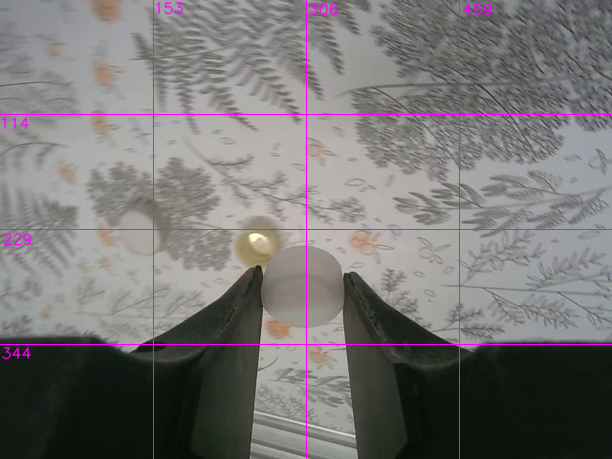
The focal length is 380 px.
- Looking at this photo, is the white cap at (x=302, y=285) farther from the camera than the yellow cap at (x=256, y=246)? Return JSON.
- {"answer": false}
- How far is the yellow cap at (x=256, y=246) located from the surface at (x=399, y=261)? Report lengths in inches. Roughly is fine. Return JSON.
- {"answer_in": 4}
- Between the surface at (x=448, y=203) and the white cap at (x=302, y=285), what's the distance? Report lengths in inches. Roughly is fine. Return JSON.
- {"answer_in": 5}
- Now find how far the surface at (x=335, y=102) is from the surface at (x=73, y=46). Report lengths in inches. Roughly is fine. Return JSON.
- {"answer_in": 7}
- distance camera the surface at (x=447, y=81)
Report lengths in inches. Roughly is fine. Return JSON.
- {"answer_in": 8}
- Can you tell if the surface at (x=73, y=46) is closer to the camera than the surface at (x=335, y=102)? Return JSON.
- {"answer": false}
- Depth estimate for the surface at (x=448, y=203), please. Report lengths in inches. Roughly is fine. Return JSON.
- {"answer_in": 9}
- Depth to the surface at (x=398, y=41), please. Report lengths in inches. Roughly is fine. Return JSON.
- {"answer_in": 8}
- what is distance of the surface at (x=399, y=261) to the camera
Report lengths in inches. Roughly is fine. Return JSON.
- {"answer_in": 10}
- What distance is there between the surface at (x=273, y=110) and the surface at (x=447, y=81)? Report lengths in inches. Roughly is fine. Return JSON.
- {"answer_in": 4}
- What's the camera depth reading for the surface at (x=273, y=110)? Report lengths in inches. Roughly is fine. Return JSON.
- {"answer_in": 9}
